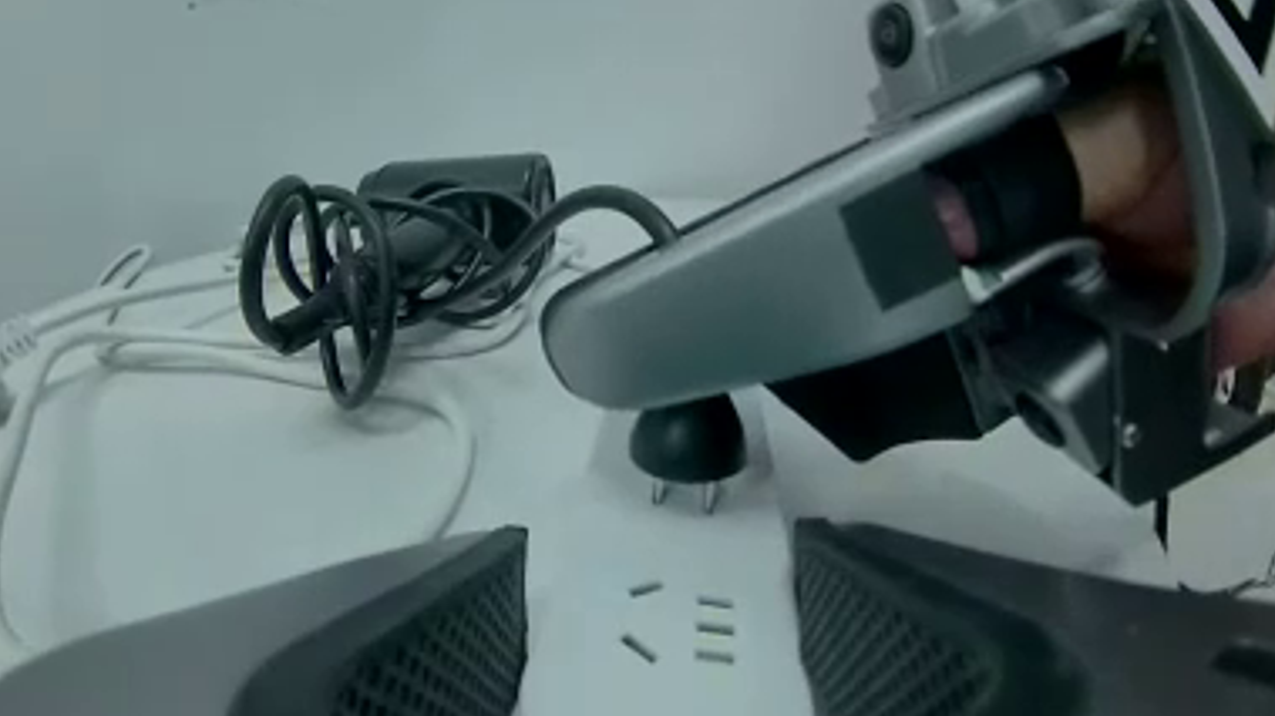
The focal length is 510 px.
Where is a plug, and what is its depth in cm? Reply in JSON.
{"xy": [687, 431], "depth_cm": 11.4}
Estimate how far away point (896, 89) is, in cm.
13.6
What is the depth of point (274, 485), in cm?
13.9
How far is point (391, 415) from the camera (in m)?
0.184
